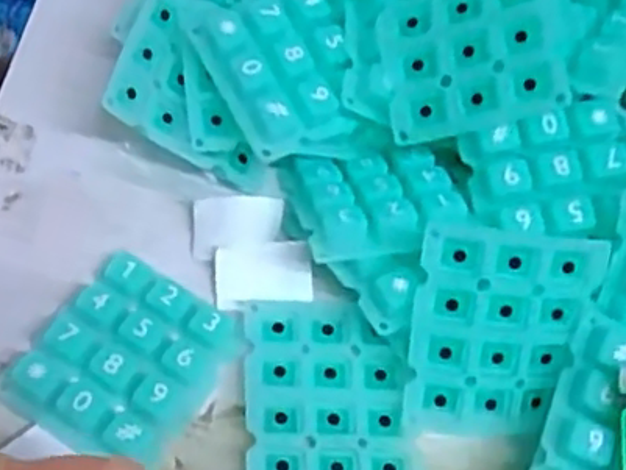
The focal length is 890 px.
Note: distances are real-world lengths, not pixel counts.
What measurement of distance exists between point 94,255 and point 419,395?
0.106 m

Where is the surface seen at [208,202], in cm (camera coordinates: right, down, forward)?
(-3.4, -1.0, 28.3)

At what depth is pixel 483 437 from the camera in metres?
0.257

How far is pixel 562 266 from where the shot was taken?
0.804ft

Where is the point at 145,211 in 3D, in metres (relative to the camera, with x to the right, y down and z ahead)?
(-0.053, -0.007, 0.282)

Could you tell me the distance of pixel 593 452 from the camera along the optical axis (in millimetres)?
233

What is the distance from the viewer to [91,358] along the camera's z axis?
0.247m

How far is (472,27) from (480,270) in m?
0.073

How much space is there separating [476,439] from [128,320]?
106 mm

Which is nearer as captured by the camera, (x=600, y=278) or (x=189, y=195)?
(x=600, y=278)

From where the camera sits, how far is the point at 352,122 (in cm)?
27.7

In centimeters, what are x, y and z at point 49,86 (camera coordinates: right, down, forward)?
(-9.0, -5.0, 30.0)

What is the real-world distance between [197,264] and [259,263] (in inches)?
0.77

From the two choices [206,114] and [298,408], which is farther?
[206,114]

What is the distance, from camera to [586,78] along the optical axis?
0.864 feet

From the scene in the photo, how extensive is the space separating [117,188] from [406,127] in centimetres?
9.4

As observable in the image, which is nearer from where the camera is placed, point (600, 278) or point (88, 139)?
point (600, 278)

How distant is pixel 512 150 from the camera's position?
267 mm

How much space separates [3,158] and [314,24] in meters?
0.108

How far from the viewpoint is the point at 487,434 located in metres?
0.257

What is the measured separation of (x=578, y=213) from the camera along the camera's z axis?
258mm
